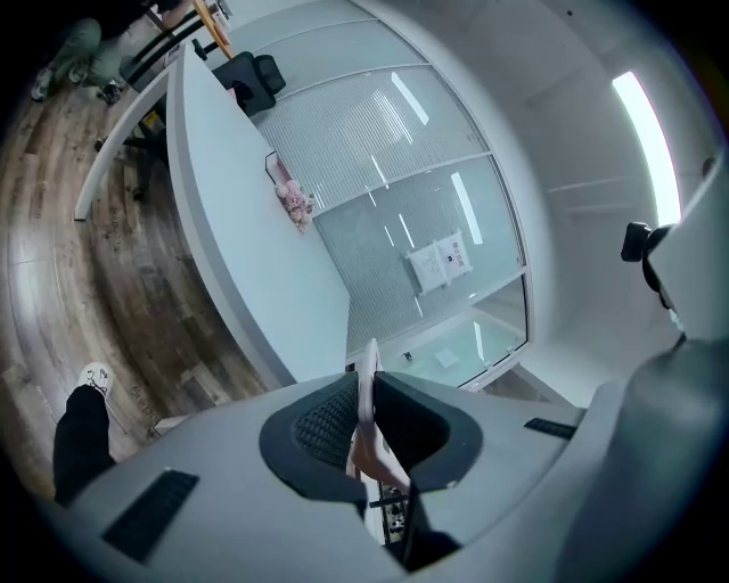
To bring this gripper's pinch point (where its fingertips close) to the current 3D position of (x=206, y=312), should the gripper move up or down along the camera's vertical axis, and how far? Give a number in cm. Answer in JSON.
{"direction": "down", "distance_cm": 7.7}

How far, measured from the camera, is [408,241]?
4.103 feet

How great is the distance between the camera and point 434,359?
2138 millimetres

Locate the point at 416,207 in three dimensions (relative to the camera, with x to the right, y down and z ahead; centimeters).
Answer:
(39.5, -63.0, 119.9)

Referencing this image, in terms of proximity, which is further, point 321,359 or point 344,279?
point 344,279

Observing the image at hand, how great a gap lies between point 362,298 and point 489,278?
46.11 inches

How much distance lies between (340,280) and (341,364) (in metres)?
0.748

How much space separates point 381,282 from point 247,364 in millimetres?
1106

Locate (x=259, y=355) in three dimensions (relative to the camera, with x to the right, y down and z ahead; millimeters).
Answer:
(-156, 97, 225)

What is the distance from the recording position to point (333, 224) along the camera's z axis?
3.870 feet

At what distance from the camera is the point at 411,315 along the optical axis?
1.385 metres

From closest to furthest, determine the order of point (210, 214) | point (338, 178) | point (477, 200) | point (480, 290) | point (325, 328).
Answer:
point (210, 214)
point (325, 328)
point (338, 178)
point (477, 200)
point (480, 290)

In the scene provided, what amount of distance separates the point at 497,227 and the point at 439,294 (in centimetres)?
84.4

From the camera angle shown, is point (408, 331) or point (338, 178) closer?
point (338, 178)

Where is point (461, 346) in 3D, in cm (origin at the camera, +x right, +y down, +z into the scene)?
(132.2, 75.9, 208.9)

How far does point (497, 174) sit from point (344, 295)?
174.7 centimetres

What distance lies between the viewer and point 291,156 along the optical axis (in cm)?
103.4

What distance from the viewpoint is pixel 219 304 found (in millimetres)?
211

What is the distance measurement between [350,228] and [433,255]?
666mm

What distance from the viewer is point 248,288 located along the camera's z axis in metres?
0.213

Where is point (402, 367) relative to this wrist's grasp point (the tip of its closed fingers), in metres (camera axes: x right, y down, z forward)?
(0.532, 1.020, 2.156)

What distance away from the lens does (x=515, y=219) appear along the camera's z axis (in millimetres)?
1256

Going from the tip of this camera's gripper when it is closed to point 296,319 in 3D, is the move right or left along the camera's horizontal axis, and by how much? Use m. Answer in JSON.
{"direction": "left", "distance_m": 0.136}

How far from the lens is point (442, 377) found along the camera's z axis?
1.859 meters

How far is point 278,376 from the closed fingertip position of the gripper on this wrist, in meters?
0.193

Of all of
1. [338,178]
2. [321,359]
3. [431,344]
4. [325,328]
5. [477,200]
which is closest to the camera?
[321,359]
